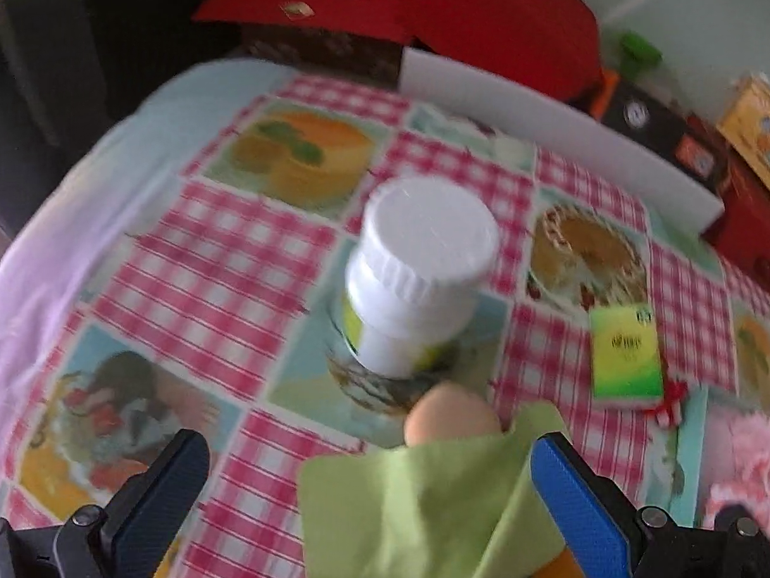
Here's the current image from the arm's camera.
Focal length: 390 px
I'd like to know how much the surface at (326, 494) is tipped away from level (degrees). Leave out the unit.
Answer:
3
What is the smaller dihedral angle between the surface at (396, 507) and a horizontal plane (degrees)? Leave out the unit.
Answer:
52
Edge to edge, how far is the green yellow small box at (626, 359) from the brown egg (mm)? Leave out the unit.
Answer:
66
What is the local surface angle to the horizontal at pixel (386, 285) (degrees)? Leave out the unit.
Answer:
88
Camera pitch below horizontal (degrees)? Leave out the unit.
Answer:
60
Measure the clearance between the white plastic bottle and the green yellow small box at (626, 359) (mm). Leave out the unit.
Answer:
104
